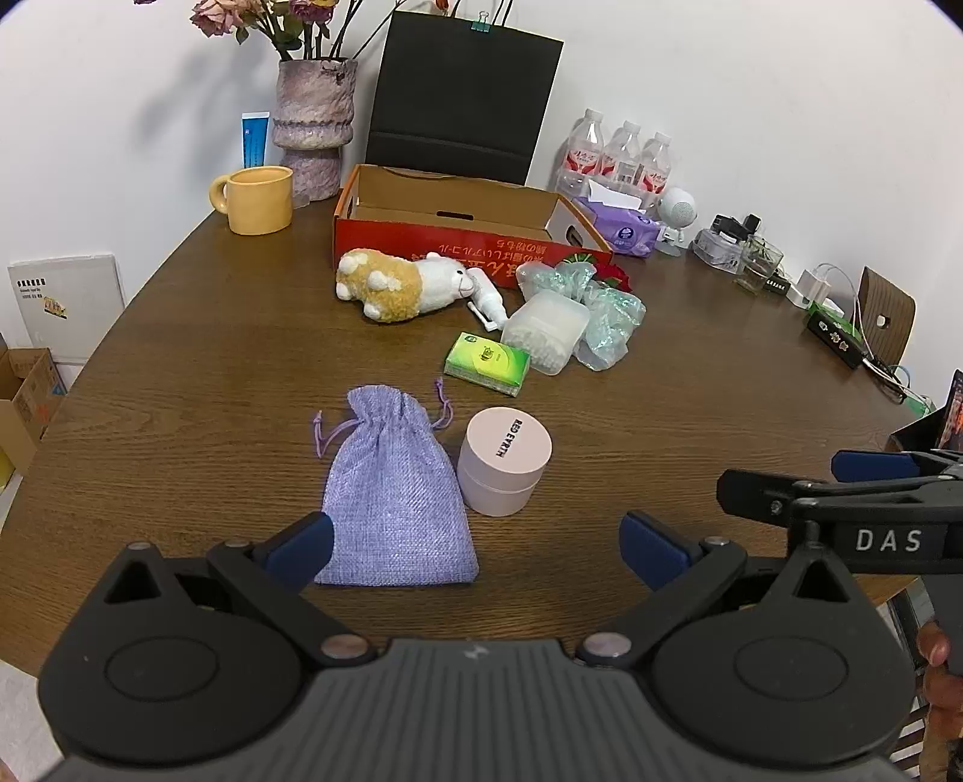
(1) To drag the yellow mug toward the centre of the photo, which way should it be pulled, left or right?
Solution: Right
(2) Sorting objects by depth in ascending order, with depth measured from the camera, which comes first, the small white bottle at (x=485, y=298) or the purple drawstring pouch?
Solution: The purple drawstring pouch
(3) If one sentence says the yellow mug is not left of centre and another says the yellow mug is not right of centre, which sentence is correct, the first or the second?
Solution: The second
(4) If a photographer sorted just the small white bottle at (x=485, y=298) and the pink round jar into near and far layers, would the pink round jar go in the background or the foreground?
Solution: The foreground
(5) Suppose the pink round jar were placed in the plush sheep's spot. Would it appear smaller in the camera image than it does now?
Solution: Yes
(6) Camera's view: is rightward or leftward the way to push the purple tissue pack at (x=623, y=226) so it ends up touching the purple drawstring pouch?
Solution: Leftward
